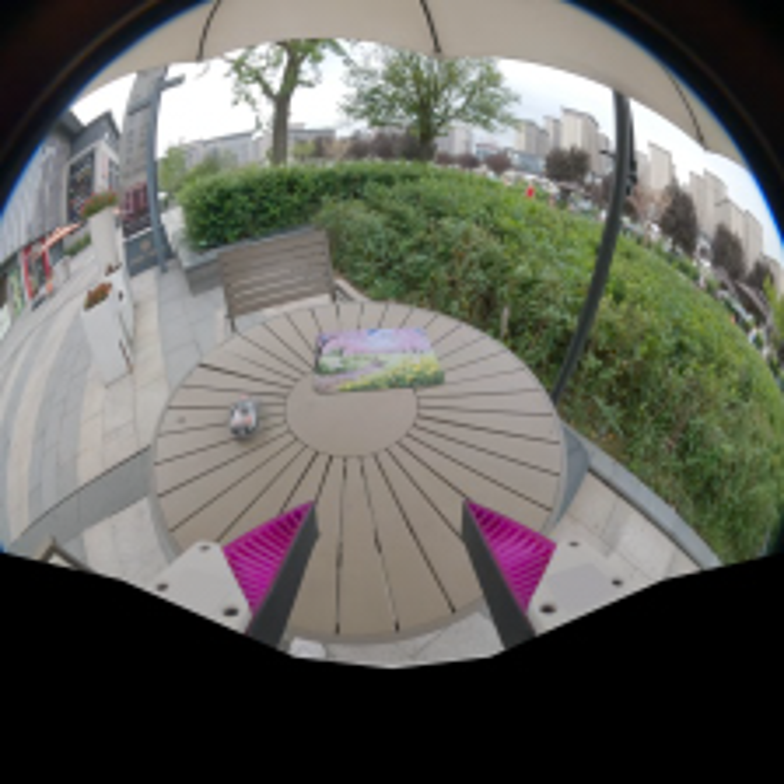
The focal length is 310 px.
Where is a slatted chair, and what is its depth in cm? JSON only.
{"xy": [281, 271], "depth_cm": 117.2}
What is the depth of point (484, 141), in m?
4.421
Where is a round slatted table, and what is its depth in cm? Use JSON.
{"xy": [421, 474], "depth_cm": 46.6}
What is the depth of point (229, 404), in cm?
55.0
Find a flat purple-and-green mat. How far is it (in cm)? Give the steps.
Position in the image: (379, 355)
Edges: (316, 360), (435, 360)
Size in the image = 435 - 316 = 119 px
Actual size ≈ 26.2 cm
Distance = focal length × actual size / size in the image = 310 × 26.2 / 119 = 68.3 cm
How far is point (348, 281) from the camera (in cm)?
278.3
